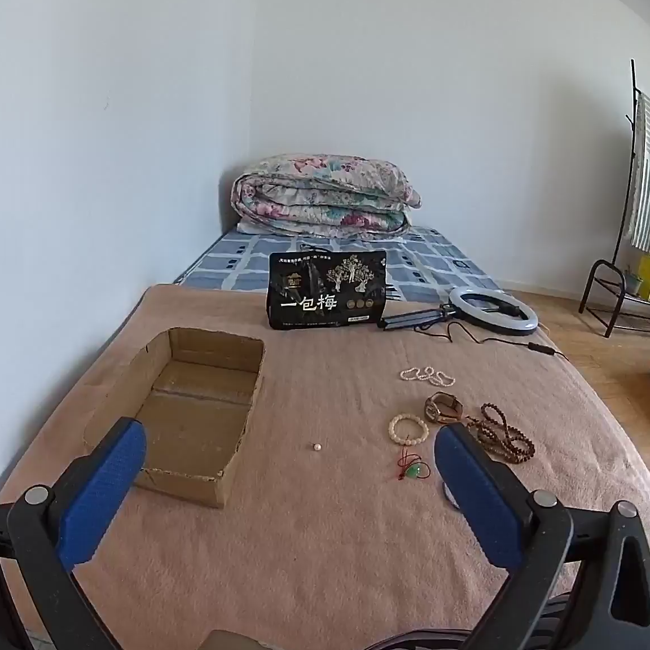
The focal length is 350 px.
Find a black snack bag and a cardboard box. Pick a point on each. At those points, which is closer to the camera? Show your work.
Black snack bag: at (315, 286), depth ≈ 66.2 cm
Cardboard box: at (190, 386), depth ≈ 50.1 cm
Comparison: 50.1 < 66.2
Answer: cardboard box
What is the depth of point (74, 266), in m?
0.495
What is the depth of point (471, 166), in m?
1.555
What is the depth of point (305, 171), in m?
1.221
